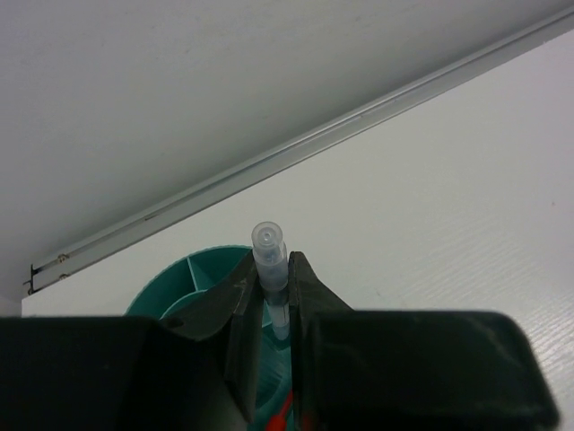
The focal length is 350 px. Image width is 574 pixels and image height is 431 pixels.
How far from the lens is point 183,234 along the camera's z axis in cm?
38.8

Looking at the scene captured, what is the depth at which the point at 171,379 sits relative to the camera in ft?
0.153

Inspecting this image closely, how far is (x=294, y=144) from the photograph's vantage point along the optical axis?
0.456 metres

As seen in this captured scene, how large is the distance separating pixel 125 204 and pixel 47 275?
12.1 centimetres

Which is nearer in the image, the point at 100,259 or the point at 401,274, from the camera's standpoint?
the point at 401,274

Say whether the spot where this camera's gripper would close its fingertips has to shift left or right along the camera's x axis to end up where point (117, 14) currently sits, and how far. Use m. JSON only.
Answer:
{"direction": "left", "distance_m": 0.141}

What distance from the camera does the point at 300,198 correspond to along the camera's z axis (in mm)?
384

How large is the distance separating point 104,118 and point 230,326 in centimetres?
35.2

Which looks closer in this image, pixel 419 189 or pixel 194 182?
pixel 419 189

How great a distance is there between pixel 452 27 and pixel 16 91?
49.7 centimetres

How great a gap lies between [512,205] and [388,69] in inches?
9.41

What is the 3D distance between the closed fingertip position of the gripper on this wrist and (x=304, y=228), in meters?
0.215

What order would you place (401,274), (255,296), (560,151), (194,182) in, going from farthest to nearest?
1. (194,182)
2. (560,151)
3. (401,274)
4. (255,296)

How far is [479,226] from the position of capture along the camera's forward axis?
0.328m

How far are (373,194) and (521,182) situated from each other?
5.68 inches

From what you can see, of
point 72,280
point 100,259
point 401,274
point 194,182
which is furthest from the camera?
point 194,182

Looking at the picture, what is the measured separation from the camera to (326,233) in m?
0.355

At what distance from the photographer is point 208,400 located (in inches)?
2.43

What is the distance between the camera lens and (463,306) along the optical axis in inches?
11.57

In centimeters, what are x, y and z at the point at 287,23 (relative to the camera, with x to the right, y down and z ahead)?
(-0.2, -20.4, 36.3)

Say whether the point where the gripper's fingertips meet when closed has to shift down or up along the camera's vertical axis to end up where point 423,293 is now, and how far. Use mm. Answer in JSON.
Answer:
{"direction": "down", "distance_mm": 48}

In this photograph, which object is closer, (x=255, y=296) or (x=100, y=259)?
(x=255, y=296)

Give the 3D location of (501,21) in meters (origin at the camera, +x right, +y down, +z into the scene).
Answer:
(0.296, -0.275, 0.482)

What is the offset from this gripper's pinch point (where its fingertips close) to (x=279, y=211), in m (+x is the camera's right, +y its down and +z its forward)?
(-0.005, -0.025, 0.231)

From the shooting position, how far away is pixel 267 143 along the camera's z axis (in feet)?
1.526

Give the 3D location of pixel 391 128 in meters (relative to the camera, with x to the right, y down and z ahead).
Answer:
(0.121, -0.107, 0.413)

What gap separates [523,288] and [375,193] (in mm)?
157
